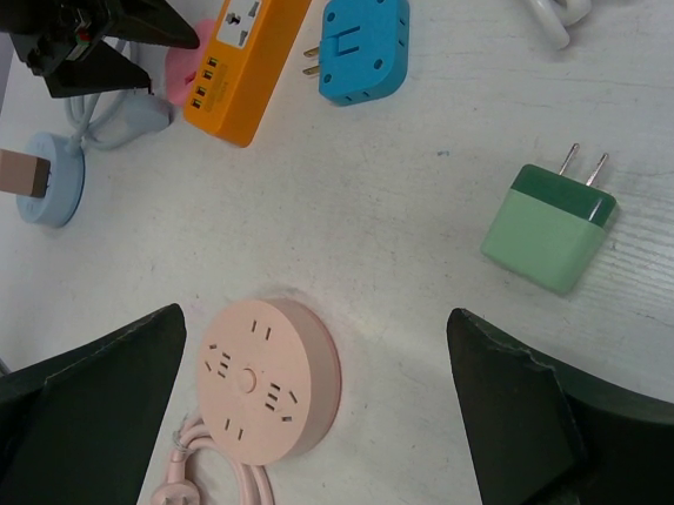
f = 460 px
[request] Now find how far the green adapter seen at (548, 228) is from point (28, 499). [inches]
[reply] Approx. 7.5 in.
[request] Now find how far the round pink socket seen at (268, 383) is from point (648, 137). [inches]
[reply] Approx. 8.9 in.
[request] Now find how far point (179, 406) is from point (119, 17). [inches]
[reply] Approx. 11.1 in.
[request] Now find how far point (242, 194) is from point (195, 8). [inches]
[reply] Approx. 7.3 in.
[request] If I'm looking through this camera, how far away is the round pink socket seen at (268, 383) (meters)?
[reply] Approx. 0.270 m.
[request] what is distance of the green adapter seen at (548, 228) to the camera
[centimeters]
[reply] Approx. 19.3 cm.
